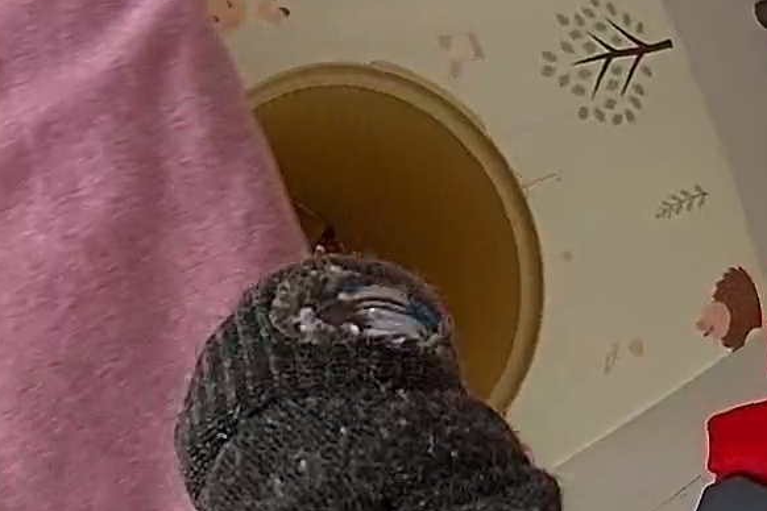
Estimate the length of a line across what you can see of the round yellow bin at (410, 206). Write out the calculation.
Physical size ~ 25.6 cm
Edges: (283, 76), (542, 319)
Size in the image = sqrt((542 - 283)**2 + (319 - 76)**2) = 355 px
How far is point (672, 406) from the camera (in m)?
1.011
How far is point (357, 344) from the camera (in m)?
0.100
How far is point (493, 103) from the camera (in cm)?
92.0
